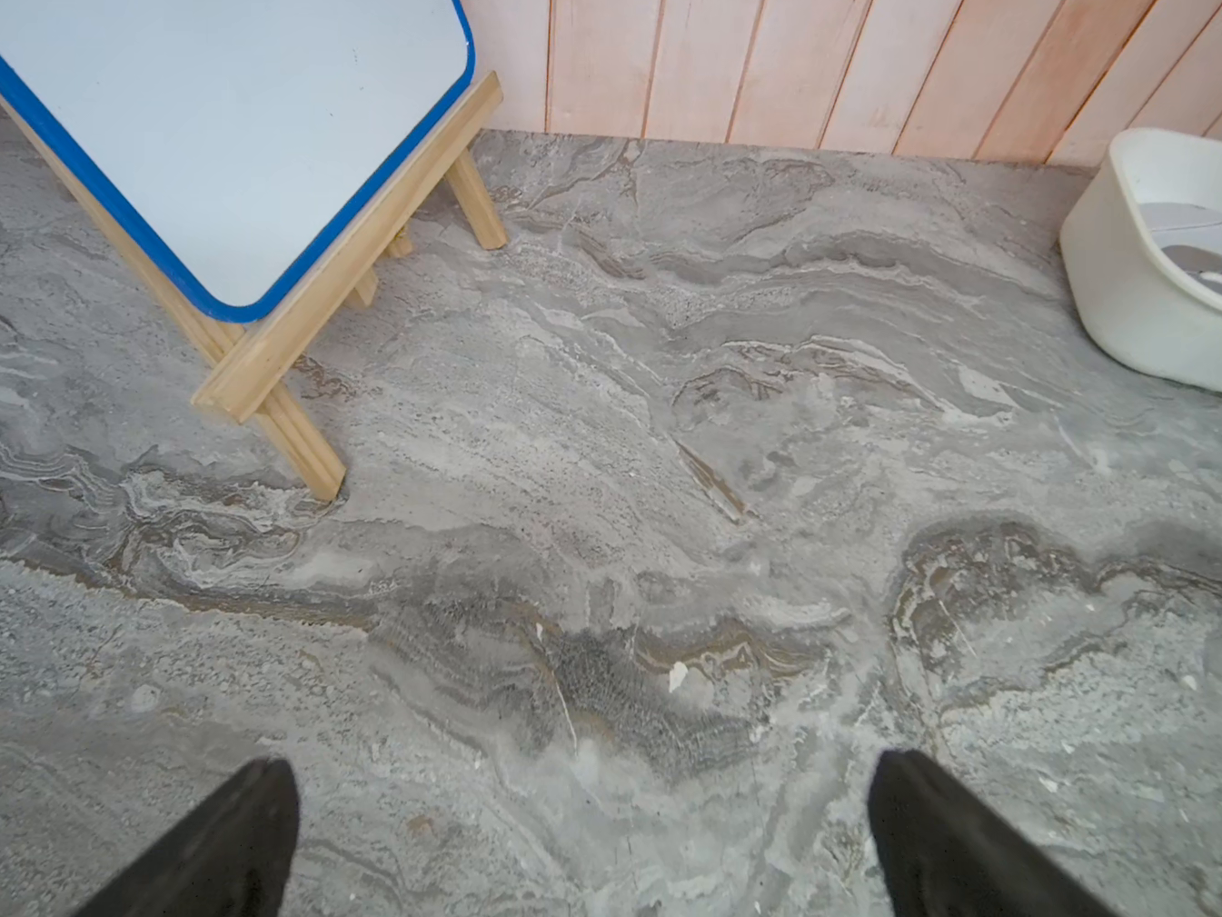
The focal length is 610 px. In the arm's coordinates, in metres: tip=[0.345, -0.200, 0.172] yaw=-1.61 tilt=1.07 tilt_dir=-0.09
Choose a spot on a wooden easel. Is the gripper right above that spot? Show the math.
Wooden easel: pixel (251, 354)
Spot straight below the gripper: (549, 833)
Offset right in the image ≈ -0.114 m
Offset up in the image ≈ 0.135 m
Image right, in the arm's axes = (cos(yaw), sin(yaw)) = (cos(-1.61), sin(-1.61)) = (-0.039, -0.999)
Image up, in the arm's axes = (-sin(yaw), cos(yaw)) = (0.999, -0.039)
Move = offset right * image right + offset up * image up = -0.114 * (-0.039, -0.999) + 0.135 * (0.999, -0.039) = (0.139, 0.109) m
Target = tip + move = (0.345, -0.200) + (0.139, 0.109) = (0.484, -0.091) m
Distance to move = sqrt(0.139^2 + 0.109^2) = 0.177 m
Lined up (within 0.02 m)? 0.177 >= 0.02, so no
